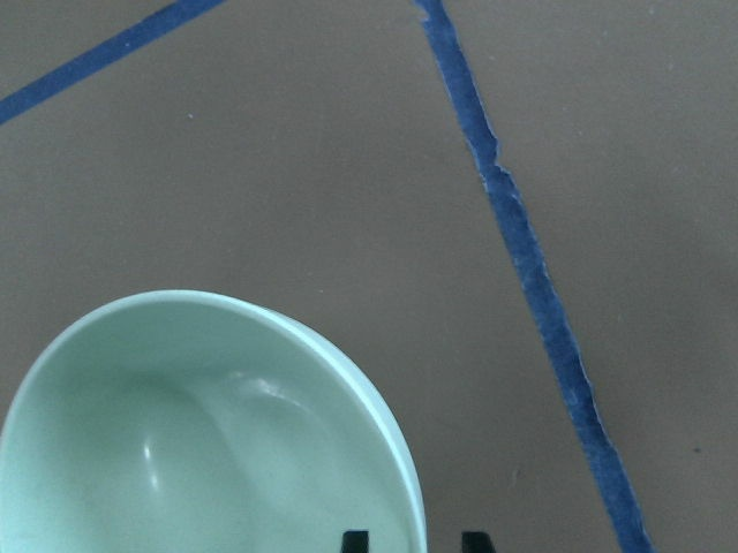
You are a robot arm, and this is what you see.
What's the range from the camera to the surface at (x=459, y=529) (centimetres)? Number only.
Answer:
18.3
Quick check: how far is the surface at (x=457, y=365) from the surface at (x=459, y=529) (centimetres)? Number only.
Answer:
5.6
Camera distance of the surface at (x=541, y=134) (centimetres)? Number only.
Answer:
17.6
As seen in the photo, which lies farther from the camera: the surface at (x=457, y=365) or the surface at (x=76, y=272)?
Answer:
surface at (x=76, y=272)
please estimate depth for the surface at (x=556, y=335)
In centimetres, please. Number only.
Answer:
17.6
